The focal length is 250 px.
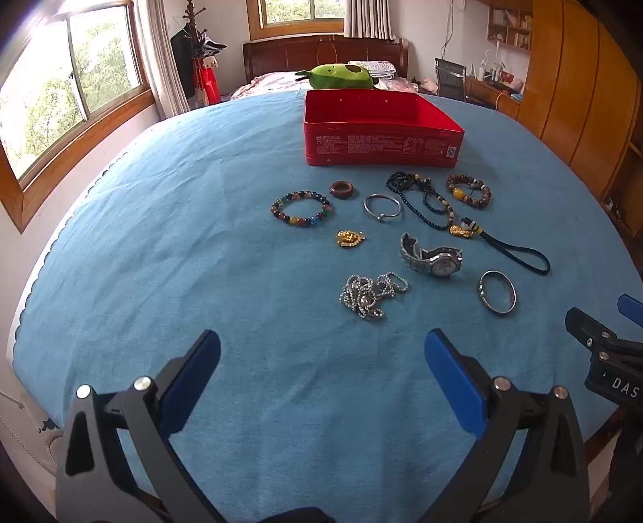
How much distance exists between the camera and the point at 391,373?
17.6cm

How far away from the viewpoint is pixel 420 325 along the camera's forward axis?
7.83 inches

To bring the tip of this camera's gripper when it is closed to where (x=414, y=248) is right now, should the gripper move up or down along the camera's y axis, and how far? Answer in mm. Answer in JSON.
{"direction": "up", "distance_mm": 52}

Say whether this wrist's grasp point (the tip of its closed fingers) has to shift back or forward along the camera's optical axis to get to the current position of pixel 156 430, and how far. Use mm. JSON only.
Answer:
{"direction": "back", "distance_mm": 86}

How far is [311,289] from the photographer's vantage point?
225mm

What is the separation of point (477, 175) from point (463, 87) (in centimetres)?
214.1

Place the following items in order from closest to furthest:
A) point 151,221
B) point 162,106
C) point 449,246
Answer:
point 449,246 < point 151,221 < point 162,106

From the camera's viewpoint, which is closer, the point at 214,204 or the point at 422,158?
the point at 214,204

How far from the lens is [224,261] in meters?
0.248

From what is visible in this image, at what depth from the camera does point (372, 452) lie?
13.9cm

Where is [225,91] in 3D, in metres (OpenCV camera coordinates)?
(-1.143, -2.046, 2.216)

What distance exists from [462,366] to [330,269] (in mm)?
171

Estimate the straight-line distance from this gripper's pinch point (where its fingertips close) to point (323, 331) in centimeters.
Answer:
7.3

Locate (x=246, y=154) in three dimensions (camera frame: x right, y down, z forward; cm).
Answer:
(-13.4, -19.6, 39.0)

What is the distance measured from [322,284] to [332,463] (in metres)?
0.156

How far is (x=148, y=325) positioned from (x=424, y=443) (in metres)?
0.272

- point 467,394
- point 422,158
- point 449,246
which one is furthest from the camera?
point 422,158

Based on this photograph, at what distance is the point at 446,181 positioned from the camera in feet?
1.028

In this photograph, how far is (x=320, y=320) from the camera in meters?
0.207

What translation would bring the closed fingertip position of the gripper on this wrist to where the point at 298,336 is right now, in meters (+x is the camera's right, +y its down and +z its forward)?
(-0.020, 0.024, 0.068)

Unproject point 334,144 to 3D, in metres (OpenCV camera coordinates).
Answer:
(0.017, -0.172, 0.323)

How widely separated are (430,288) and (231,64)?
10.259 ft

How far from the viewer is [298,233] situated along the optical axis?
0.878 feet

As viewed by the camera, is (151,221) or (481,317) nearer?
(481,317)

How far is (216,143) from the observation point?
44.0cm

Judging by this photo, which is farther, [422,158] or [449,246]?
[422,158]

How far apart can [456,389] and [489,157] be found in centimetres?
49.8
